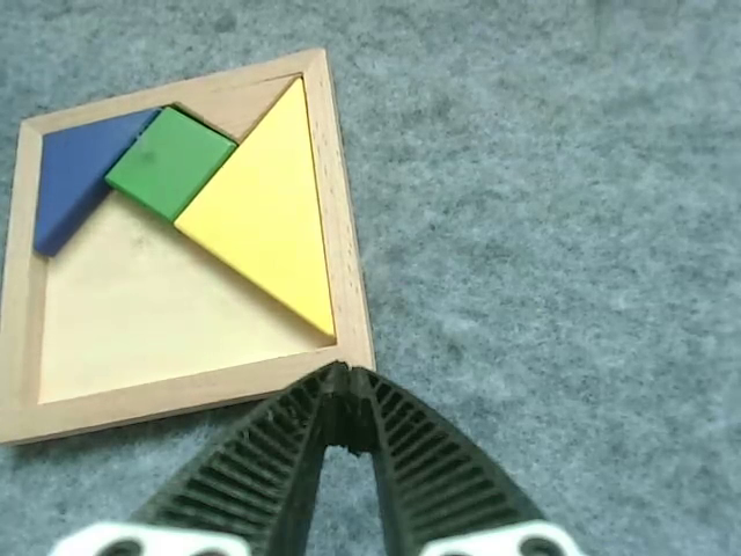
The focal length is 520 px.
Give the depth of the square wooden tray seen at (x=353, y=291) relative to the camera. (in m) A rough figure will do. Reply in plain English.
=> The square wooden tray seen at (x=353, y=291) lies at roughly 0.16 m from the camera.
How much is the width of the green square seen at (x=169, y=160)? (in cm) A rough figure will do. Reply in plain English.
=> To grasp the green square seen at (x=169, y=160), the gripper must open about 3 cm.
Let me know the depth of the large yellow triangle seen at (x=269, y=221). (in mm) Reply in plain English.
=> The distance between the lens and the large yellow triangle seen at (x=269, y=221) is 167 mm.
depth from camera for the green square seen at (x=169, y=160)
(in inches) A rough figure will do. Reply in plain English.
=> The green square seen at (x=169, y=160) is at a depth of 7 in.
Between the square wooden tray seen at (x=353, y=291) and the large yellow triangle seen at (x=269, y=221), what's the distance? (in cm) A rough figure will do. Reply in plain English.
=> Between the square wooden tray seen at (x=353, y=291) and the large yellow triangle seen at (x=269, y=221), the distance is 4 cm.
